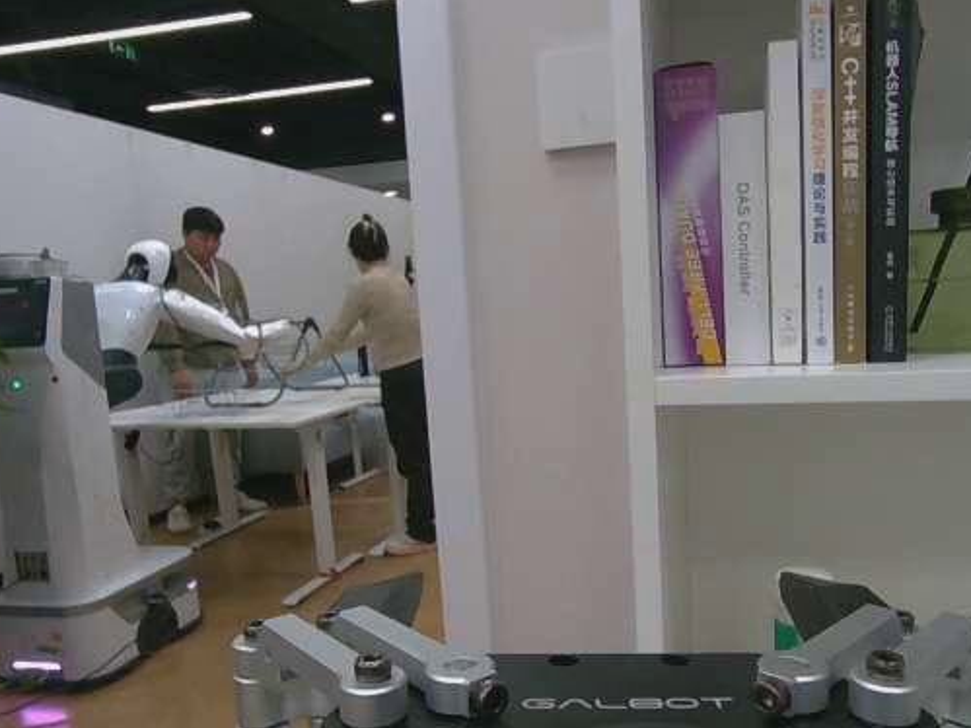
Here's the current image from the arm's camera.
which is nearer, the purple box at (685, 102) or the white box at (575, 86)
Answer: purple box
